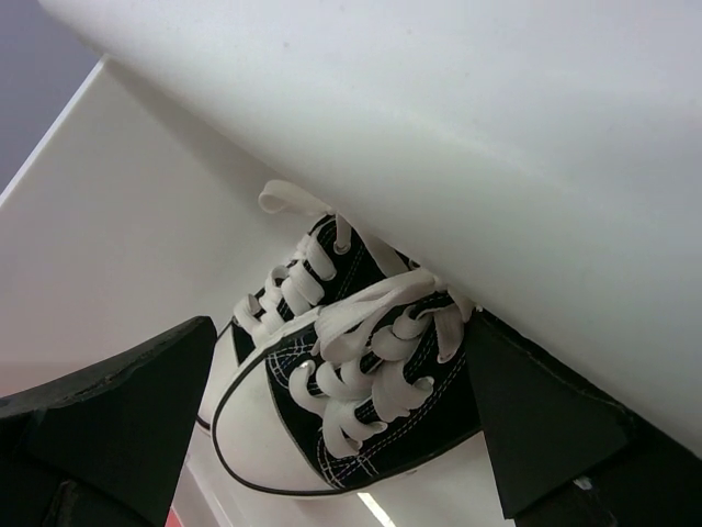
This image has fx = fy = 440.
Along the camera's viewing axis, point (547, 468) is 8.5cm out.
Point (561, 473) sits 7.9cm from the camera.
The 3D distance between point (338, 338) and point (153, 129) comes to 14.5cm.
A string stretched from point (547, 468) to point (43, 322) would measure 24.3cm.
